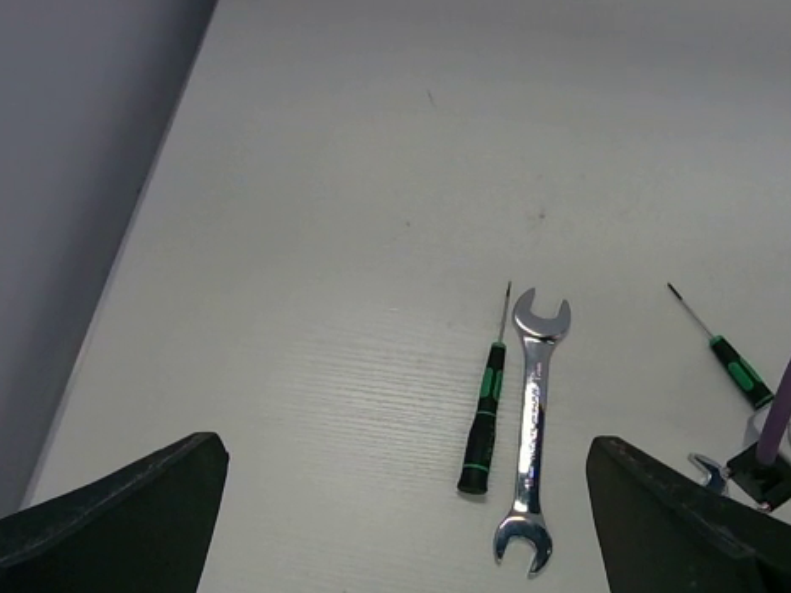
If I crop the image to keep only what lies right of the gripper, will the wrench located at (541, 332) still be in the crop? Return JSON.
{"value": "yes"}
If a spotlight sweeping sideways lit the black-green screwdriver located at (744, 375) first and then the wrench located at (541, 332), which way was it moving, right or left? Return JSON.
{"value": "left"}
